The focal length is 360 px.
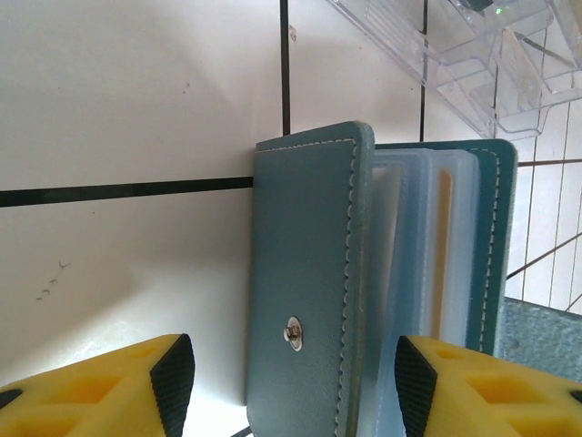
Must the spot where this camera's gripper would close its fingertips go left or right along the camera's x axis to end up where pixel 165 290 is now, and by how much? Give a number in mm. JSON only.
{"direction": "left", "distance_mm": 41}

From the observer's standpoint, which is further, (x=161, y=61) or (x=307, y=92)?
(x=307, y=92)

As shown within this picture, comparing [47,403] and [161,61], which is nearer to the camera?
[47,403]

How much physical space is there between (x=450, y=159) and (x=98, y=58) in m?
0.10

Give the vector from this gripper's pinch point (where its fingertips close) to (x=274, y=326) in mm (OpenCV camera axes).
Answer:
(-6, 0, 24)

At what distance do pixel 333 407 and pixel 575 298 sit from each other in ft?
1.90

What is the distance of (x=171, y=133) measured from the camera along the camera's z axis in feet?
0.36

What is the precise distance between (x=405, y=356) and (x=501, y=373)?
2.2cm

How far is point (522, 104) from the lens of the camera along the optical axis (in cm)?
28.7

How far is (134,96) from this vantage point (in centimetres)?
10.2

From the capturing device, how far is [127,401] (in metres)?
0.06

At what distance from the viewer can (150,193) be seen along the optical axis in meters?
0.11

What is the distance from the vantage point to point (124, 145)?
0.10m

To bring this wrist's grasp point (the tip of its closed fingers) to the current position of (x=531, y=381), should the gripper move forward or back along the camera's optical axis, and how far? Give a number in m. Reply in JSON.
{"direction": "back", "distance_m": 0.027}

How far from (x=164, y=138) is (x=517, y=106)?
0.29 meters

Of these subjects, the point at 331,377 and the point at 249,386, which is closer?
the point at 331,377

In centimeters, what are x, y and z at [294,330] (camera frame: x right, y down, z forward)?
(0.1, 3.2, 10.5)

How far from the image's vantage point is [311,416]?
0.10 meters

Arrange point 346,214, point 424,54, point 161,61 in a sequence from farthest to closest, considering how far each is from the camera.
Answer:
point 424,54
point 161,61
point 346,214

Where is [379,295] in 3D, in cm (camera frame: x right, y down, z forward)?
(2.3, 1.9, 9.3)

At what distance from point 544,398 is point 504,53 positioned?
10.56 inches

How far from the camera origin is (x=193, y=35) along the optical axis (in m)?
0.11

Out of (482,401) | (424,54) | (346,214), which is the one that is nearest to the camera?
(482,401)

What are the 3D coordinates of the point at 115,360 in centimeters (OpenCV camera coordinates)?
(-3.7, 2.9, 7.5)

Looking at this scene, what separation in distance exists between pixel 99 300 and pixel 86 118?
2.00 inches

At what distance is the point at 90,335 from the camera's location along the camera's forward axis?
0.10 m

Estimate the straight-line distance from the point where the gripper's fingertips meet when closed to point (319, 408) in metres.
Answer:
0.02
